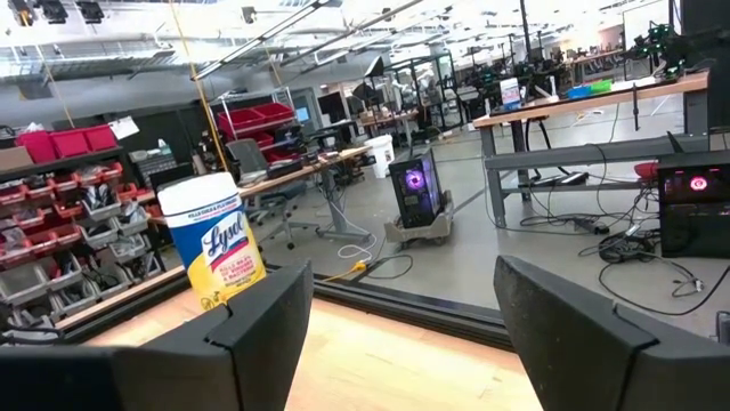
Checking: how far is pixel 319,59 from my camera right now?
around 16.7 feet
the camera and pixel 437,288 more than 20 feet apart? (Y/N)
N
Can you tell how far pixel 134,301 is from the camera?
around 2.3 feet
How far does pixel 245,267 lie from the point of view of this shot?
around 1.8 feet
Is pixel 609,18 set back farther from the camera than pixel 437,138? (Y/N)
N
Pixel 445,142 — depth?
around 17.0 feet
Any idea how far pixel 437,288 is from pixel 134,301?
around 5.5 feet
